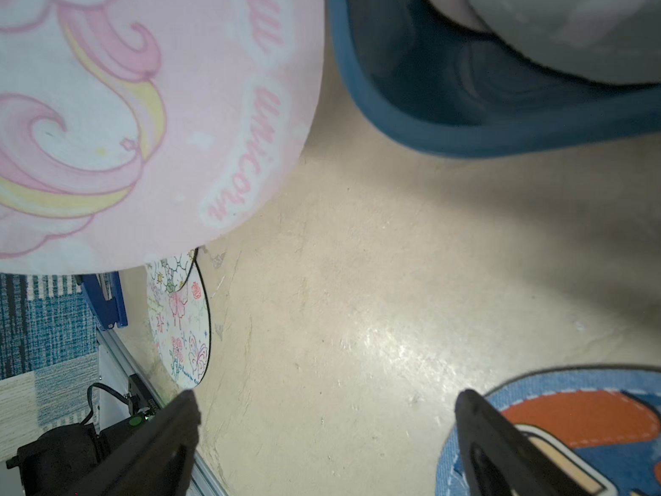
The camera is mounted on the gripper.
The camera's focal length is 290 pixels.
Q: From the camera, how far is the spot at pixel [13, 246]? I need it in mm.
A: The depth is 109 mm.
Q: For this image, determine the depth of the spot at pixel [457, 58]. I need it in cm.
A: 13.4 cm.
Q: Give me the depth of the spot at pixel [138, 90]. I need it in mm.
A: That's 102 mm.
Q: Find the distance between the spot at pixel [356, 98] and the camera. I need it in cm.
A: I'd say 9.6 cm.
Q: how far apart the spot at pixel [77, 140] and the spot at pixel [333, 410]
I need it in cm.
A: It's about 20.9 cm.
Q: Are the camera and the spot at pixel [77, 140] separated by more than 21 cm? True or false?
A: false
